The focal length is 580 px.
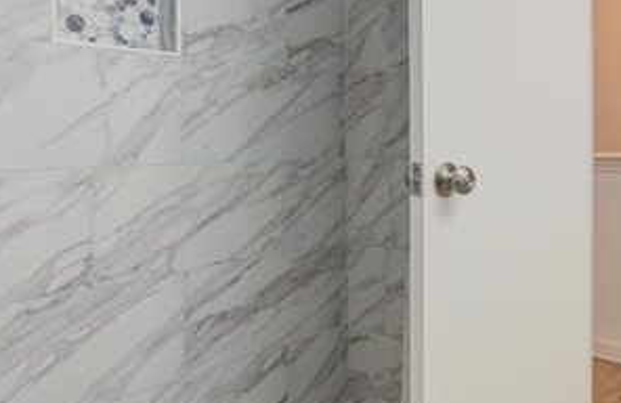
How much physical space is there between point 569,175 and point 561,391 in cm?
55

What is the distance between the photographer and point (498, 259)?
126 centimetres

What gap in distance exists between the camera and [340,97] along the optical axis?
6.88ft

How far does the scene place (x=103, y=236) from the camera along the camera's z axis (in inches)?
62.5

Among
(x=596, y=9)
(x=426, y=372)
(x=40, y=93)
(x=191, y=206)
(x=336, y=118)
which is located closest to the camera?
(x=426, y=372)

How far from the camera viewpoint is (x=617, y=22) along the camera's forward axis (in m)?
3.17

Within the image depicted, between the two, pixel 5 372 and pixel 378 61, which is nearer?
pixel 5 372

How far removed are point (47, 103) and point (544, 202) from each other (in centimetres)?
122

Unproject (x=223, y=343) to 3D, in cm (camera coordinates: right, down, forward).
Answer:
(-25, 42, 185)

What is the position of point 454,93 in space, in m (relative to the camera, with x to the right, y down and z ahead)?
(0.30, -0.22, 1.15)

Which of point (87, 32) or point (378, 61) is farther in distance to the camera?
point (378, 61)

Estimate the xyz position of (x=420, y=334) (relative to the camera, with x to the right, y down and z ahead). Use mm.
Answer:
(225, 260, 1157)

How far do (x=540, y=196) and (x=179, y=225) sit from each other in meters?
1.00

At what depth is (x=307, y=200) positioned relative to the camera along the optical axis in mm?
2034

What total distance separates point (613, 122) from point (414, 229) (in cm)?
274

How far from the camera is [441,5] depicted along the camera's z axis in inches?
43.9

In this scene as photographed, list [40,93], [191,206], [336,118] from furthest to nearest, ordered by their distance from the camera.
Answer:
[336,118] → [191,206] → [40,93]

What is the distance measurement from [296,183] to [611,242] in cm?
161

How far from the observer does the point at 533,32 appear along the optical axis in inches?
50.9

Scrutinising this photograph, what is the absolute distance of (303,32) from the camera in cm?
196

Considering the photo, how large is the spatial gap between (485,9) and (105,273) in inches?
45.4

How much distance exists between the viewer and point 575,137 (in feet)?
4.69

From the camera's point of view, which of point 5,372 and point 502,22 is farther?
point 5,372
